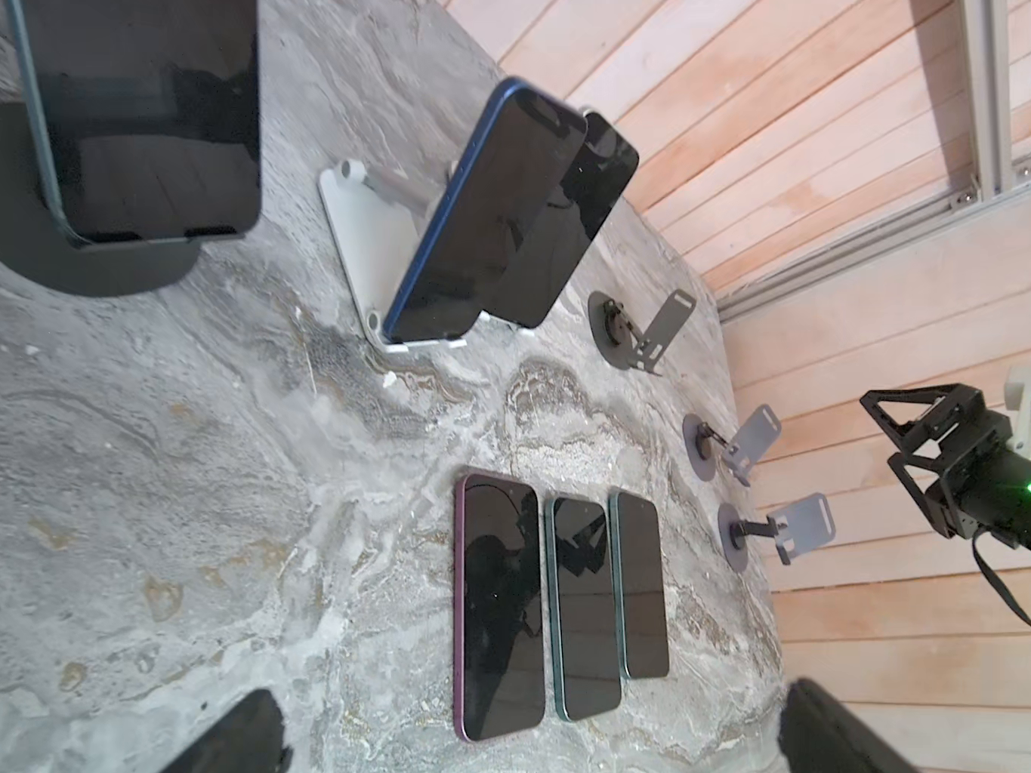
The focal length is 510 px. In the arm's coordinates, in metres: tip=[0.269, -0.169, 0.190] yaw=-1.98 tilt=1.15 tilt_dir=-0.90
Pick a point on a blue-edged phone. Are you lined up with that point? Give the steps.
Blue-edged phone: pixel (487, 214)
Where the gripper would land if lowered straight down: (199, 709)
Error right in the image ≈ 0.050 m
Error up in the image ≈ 0.217 m
Image right, in the arm's axes = (cos(yaw), sin(yaw)) = (cos(-1.98), sin(-1.98)) = (-0.398, -0.917)
Image up, in the arm's axes = (-sin(yaw), cos(yaw)) = (0.917, -0.398)
Move = error right × image right + error up × image up = 0.050 × (-0.398, -0.917) + 0.217 × (0.917, -0.398) = (0.179, -0.132) m
Target = tip + move = (0.269, -0.169) + (0.179, -0.132) = (0.448, -0.301) m
Length of the move = √(0.179² + (-0.132)²) = 0.222 m
Lined up (within 0.02 m)? 0.222 ≥ 0.02, so no
